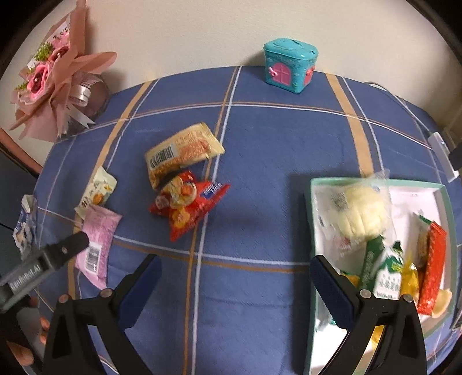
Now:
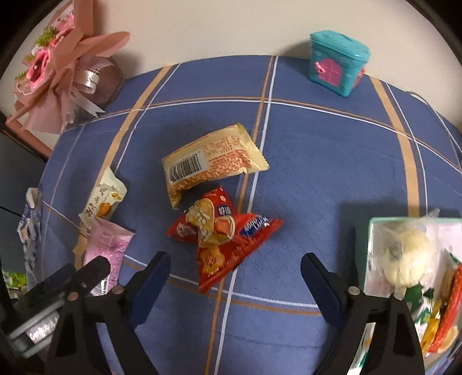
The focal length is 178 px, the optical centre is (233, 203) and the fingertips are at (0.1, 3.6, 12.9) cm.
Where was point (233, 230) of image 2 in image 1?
[195, 193]
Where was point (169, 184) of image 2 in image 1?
[150, 170]
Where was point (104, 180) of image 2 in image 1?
[97, 177]
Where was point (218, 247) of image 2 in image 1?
[184, 208]
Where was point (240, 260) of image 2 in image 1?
[201, 216]
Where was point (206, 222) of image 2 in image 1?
[175, 188]
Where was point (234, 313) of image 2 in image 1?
[204, 274]
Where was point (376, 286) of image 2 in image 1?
[334, 243]
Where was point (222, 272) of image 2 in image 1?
[188, 226]
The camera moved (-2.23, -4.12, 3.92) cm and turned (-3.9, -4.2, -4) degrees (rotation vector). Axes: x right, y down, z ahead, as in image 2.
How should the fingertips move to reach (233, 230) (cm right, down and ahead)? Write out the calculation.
Same point in image 1: (195, 193)
Lens distortion: small
Corrected for the turn = (195, 193) rotated by (3.9, 4.2, 4) degrees = (209, 179)
Shift in y = 179 − 230 = -51 px
Pixels from centre = 179 − 203 = -24 px
Depth = (focal length × move down − pixels from centre × move ahead) ÷ shift = (178 × (-4.12) − (-24) × 3.92) ÷ (-51) = (-733.36 − (-94.08)) ÷ (-51) = -639.28 ÷ (-51) = 12.5 cm
Right of the camera = (x − centre x) × depth ÷ focal length = (233 − 233) × 12.5 ÷ 178 = 0.0 cm
Down from the camera = (y − centre y) × depth ÷ focal length = (230 − 203) × 12.5 ÷ 178 = 1.9 cm
From the fingertips = (right, down, depth) − fingertips = (0.0, 1.9, 12.5) − (0.1, 3.6, 12.9) = (-0.1, -1.7, -0.4) cm
Between the fingers? maybe
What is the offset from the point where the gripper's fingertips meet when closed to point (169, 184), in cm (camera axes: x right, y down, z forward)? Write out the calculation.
Same point in image 1: (150, 170)
Lens distortion: too large to triangulate
Depth by eye ≈ 15.4 cm
Right of the camera ≈ -5.8 cm
Down from the camera ≈ -1.7 cm
From the fingertips = (right, down, depth) − fingertips = (-5.8, -1.7, 15.4) − (0.1, 3.6, 12.9) = (-5.9, -5.3, 2.5) cm
Between the fingers? no
